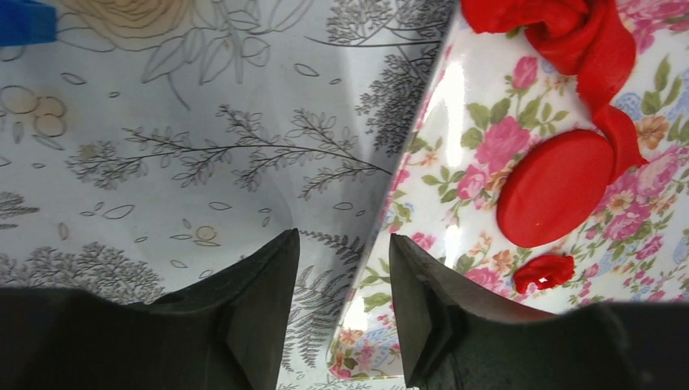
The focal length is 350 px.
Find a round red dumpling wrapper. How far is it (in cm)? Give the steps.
Pixel: (556, 184)
Edge pixels: (506, 237), (605, 138)
Size in pixels = √((605 - 506)² + (237 - 138)²) = 140 px
True size ≈ 6.5 cm
Distance from the camera = focal length × true size / size in pixels = 350 × 6.5 / 140 = 16.2 cm
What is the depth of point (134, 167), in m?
0.124
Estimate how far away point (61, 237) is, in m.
0.130
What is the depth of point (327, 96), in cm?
12.9
